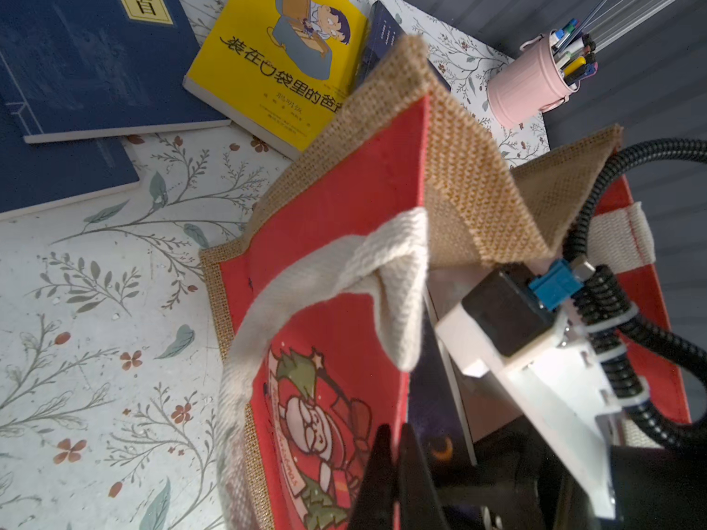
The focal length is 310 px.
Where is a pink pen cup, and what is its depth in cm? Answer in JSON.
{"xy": [528, 89], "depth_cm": 50.3}
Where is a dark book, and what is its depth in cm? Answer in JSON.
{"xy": [382, 30], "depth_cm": 38.0}
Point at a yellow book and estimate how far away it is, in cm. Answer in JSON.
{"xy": [273, 67], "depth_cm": 29.8}
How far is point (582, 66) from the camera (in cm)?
45.9
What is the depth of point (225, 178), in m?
0.273
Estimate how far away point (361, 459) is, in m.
0.112
